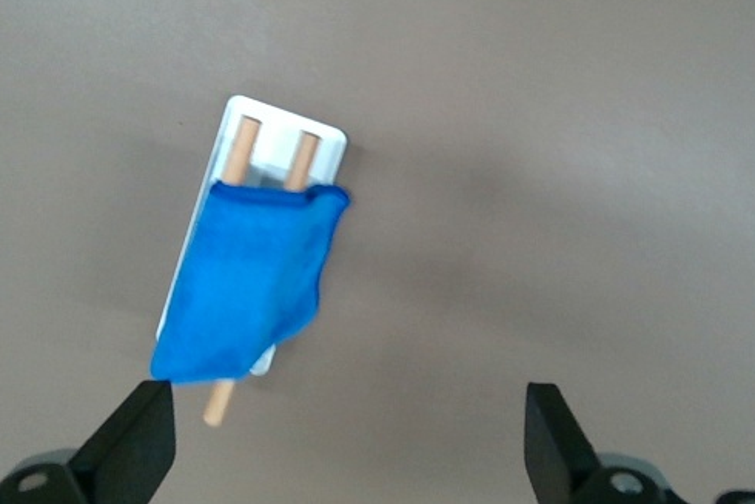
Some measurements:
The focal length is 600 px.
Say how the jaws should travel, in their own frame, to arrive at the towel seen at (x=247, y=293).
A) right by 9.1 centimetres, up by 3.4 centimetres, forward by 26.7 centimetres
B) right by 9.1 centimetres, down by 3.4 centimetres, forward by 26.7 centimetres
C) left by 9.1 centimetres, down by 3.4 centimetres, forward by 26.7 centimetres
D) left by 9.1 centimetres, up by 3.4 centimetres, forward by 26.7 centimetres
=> C
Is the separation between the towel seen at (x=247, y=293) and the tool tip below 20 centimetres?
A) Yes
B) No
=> B
